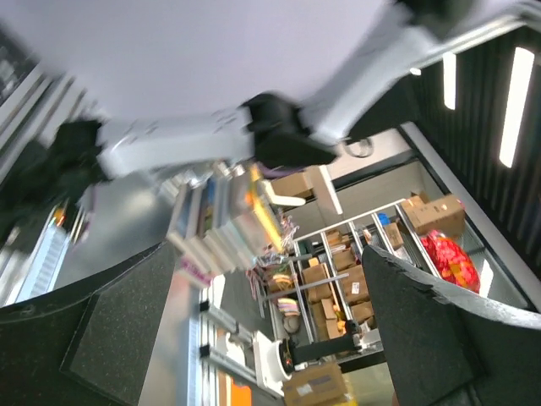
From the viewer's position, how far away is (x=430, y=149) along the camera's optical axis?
4.622 m

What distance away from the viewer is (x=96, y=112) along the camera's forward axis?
2.333ft

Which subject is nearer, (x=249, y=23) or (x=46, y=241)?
(x=46, y=241)

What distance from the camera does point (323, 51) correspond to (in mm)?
727

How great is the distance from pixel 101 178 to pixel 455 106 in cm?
440.0

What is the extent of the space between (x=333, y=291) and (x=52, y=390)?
413.2 centimetres

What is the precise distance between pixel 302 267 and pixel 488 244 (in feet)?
7.249

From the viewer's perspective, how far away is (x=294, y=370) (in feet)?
3.145

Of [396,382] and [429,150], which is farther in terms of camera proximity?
[429,150]

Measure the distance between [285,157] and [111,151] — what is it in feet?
0.743

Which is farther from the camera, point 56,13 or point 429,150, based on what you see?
point 429,150

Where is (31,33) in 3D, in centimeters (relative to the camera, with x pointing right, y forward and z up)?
(-43.8, 59.6, 31.5)

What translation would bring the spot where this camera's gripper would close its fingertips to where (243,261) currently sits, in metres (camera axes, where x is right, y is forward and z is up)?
(-0.069, 0.666, -0.118)

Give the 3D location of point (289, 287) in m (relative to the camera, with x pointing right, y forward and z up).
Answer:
(0.223, 4.149, -1.019)

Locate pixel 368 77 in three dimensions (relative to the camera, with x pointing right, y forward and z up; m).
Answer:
(0.120, 0.409, 0.160)

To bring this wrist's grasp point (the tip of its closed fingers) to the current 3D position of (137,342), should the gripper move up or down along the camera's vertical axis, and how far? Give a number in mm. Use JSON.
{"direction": "down", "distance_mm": 26}

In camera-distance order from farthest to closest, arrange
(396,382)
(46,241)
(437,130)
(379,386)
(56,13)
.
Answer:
(437,130)
(379,386)
(56,13)
(46,241)
(396,382)

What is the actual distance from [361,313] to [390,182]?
1843 millimetres

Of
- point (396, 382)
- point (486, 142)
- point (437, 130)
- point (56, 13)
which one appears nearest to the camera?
point (396, 382)

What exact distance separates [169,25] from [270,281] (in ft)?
12.313

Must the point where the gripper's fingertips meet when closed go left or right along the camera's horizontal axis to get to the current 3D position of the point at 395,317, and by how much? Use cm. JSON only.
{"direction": "right", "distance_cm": 4.3}

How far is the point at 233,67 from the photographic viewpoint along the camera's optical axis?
716mm

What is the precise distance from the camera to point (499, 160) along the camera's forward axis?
348.4 centimetres

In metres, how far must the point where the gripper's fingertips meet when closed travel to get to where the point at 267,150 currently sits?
0.311

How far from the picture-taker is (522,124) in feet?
9.812

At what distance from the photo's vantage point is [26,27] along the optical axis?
587mm

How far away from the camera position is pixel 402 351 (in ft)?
0.338
